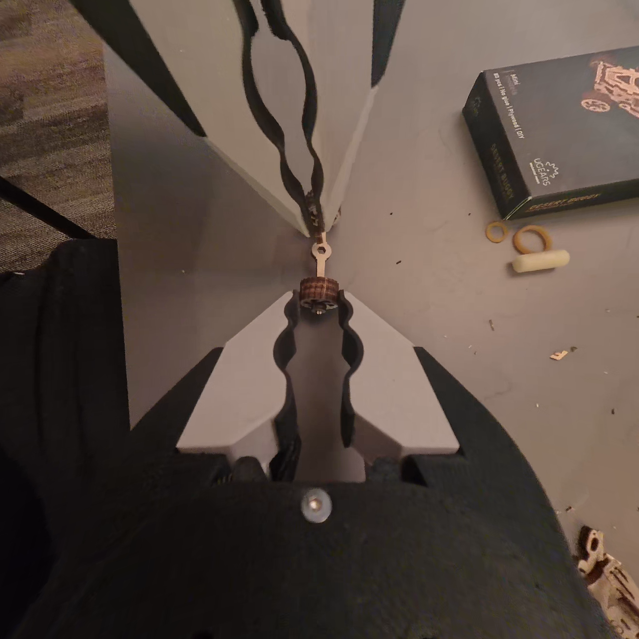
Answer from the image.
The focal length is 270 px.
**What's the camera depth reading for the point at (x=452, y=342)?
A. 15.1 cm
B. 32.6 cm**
A

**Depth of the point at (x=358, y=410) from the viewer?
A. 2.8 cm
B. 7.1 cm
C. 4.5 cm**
B

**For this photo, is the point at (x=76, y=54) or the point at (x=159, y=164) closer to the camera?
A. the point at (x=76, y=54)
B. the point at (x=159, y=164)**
B

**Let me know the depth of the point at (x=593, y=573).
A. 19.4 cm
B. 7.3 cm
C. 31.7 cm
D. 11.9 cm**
D

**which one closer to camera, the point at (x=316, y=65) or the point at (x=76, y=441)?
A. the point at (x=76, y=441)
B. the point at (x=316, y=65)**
B

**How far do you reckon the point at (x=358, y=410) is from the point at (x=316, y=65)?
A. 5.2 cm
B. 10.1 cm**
B

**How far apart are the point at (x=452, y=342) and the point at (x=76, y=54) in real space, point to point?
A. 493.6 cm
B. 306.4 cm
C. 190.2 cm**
C

